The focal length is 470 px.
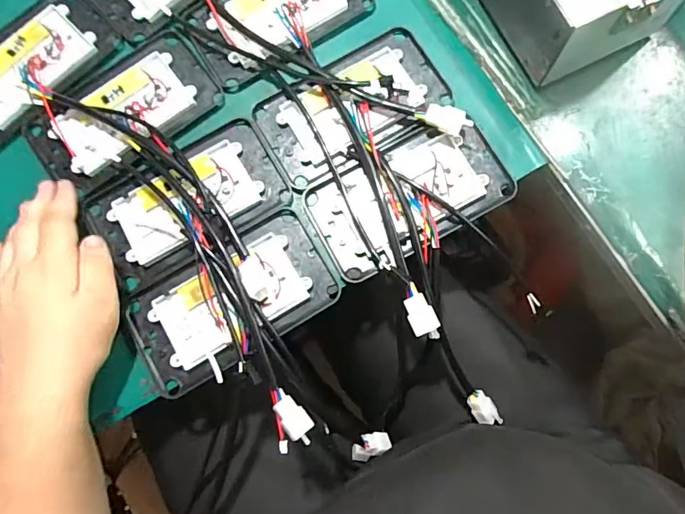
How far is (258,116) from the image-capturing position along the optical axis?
1.322 ft

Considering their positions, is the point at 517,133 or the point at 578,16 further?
the point at 517,133

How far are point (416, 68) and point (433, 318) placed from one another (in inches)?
8.36

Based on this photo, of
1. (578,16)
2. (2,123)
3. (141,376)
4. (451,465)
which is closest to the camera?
(451,465)

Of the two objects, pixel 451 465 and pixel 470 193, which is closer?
pixel 451 465

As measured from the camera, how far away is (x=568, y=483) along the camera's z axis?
244 millimetres

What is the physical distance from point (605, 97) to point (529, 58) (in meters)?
0.076

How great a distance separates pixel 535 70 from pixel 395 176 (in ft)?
0.497

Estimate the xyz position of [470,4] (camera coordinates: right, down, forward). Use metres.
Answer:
(0.117, -0.228, 0.416)

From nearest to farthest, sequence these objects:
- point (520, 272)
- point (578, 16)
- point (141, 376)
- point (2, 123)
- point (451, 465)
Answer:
1. point (451, 465)
2. point (578, 16)
3. point (141, 376)
4. point (2, 123)
5. point (520, 272)

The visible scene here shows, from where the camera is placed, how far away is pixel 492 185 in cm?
37.1

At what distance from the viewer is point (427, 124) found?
1.259ft

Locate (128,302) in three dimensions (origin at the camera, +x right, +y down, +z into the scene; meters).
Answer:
(-0.166, 0.035, 0.378)

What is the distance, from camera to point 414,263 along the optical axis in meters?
0.358

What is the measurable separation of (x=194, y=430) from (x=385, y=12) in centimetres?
40.5

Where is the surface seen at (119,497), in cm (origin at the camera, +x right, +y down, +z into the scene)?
(-40.5, 44.2, 88.5)

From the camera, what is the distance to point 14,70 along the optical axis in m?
0.422

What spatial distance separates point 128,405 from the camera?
1.183 feet

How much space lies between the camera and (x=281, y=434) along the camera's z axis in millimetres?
348

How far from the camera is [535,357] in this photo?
1.505 feet

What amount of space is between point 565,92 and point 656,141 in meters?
0.085

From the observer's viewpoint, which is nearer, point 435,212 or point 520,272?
point 435,212

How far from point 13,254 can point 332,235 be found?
0.751 feet
